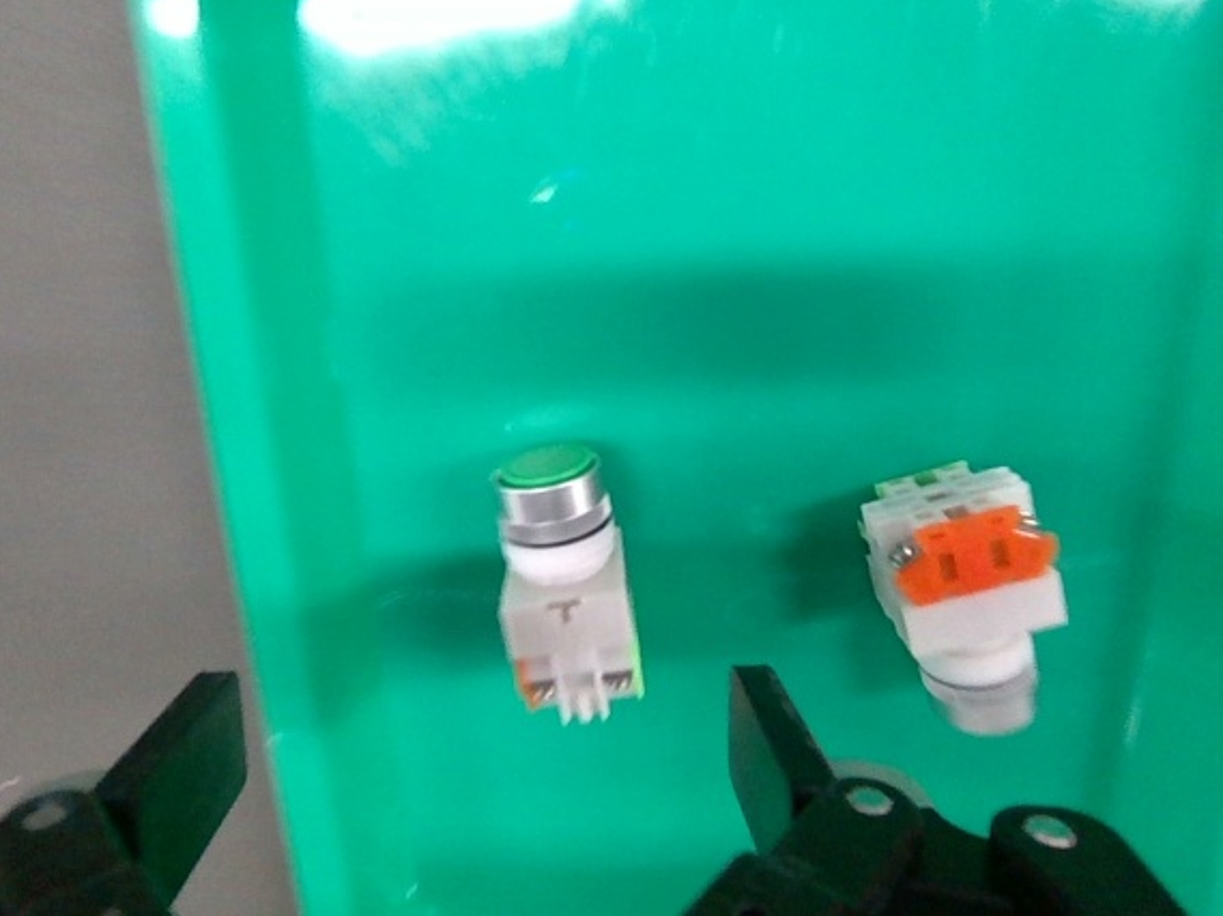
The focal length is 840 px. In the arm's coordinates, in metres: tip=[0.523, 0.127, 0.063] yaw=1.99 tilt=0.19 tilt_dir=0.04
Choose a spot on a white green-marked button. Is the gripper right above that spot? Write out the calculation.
White green-marked button: pixel (564, 585)
Going straight down, the gripper lands at: (508, 630)
Offset right in the image ≈ 0.012 m
Offset up in the image ≈ 0.011 m
Image right, in the arm's axes = (cos(yaw), sin(yaw)) = (cos(1.99), sin(1.99)) = (-0.407, 0.913)
Image up, in the arm's axes = (-sin(yaw), cos(yaw)) = (-0.913, -0.407)
Move = offset right × image right + offset up × image up = 0.012 × (-0.407, 0.913) + 0.011 × (-0.913, -0.407) = (-0.015, 0.006) m
Target = tip + move = (0.523, 0.127) + (-0.015, 0.006) = (0.508, 0.133) m
Distance to move = √((-0.015)² + 0.006²) = 0.016 m
Lined up (within 0.02 m)? 0.016 < 0.02, so yes
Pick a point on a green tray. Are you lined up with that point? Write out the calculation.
Green tray: pixel (706, 207)
Going straight down, the gripper lands at: (508, 630)
Offset right in the image ≈ 0.047 m
Offset up in the image ≈ 0.096 m
Image right, in the arm's axes = (cos(yaw), sin(yaw)) = (cos(1.99), sin(1.99)) = (-0.407, 0.913)
Image up, in the arm's axes = (-sin(yaw), cos(yaw)) = (-0.913, -0.407)
Move = offset right × image right + offset up × image up = 0.047 × (-0.407, 0.913) + 0.096 × (-0.913, -0.407) = (-0.107, 0.004) m
Target = tip + move = (0.523, 0.127) + (-0.107, 0.004) = (0.416, 0.131) m
Distance to move = √((-0.107)² + 0.004²) = 0.107 m
Lined up (within 0.02 m)? 0.107 ≥ 0.02, so no
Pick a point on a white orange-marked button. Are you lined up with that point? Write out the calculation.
White orange-marked button: pixel (966, 585)
Going straight down, the gripper lands at: (508, 630)
Offset right in the image ≈ 0.107 m
Offset up in the image ≈ 0.009 m
Image right, in the arm's axes = (cos(yaw), sin(yaw)) = (cos(1.99), sin(1.99)) = (-0.407, 0.913)
Image up, in the arm's axes = (-sin(yaw), cos(yaw)) = (-0.913, -0.407)
Move = offset right × image right + offset up × image up = 0.107 × (-0.407, 0.913) + 0.009 × (-0.913, -0.407) = (-0.052, 0.094) m
Target = tip + move = (0.523, 0.127) + (-0.052, 0.094) = (0.471, 0.221) m
Distance to move = √((-0.052)² + 0.094²) = 0.107 m
Lined up (within 0.02 m)? 0.107 ≥ 0.02, so no
